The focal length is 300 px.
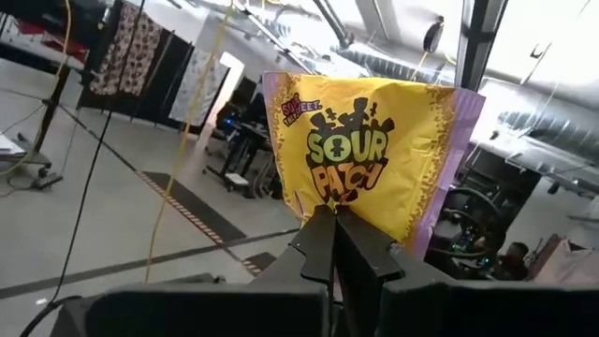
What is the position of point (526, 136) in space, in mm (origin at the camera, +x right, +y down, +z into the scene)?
(2680, -422, 3580)

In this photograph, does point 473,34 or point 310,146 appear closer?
point 310,146

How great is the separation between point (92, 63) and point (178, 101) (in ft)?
10.79

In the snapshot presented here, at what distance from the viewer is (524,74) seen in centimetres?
341.2

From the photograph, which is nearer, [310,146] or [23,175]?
[310,146]

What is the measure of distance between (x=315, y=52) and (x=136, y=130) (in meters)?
3.24

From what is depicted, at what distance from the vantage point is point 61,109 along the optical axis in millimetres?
4256

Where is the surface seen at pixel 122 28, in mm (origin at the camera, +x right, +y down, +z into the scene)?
(-2822, -2246, 4710)

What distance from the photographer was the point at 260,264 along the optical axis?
2974 millimetres

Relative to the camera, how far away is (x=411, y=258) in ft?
0.22

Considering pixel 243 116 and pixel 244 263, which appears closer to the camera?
pixel 244 263

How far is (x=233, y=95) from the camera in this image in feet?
17.27

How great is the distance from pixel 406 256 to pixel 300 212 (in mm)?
46

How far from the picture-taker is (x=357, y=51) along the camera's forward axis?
4.57 m

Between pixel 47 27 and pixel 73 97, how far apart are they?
3.02 metres

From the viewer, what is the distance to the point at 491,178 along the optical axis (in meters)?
4.32

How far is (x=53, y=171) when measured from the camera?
263.0 cm
